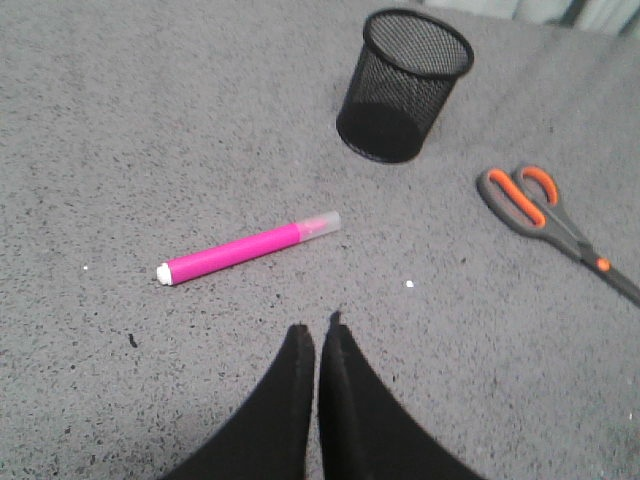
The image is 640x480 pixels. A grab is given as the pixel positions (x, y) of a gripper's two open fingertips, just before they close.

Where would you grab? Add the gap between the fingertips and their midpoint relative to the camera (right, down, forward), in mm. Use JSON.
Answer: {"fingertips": [[246, 230], [268, 270]], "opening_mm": 35, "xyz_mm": [-43, 20, 336]}

